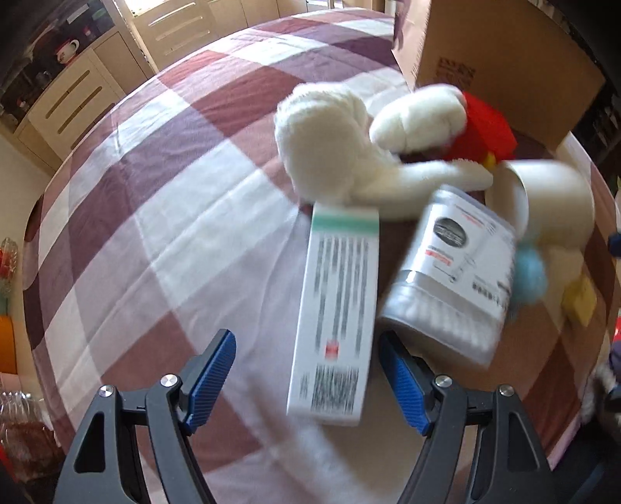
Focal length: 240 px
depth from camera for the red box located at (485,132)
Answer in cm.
Its depth is about 10.1 cm.
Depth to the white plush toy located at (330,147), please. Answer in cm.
Its depth is about 10.4 cm.
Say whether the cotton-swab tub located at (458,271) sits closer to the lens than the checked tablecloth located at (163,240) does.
yes
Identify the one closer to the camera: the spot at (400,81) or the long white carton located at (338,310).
It's the long white carton located at (338,310).
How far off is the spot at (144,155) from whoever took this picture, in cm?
Its depth is about 18.6 cm.
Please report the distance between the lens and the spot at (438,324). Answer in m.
Roughly 0.082 m.
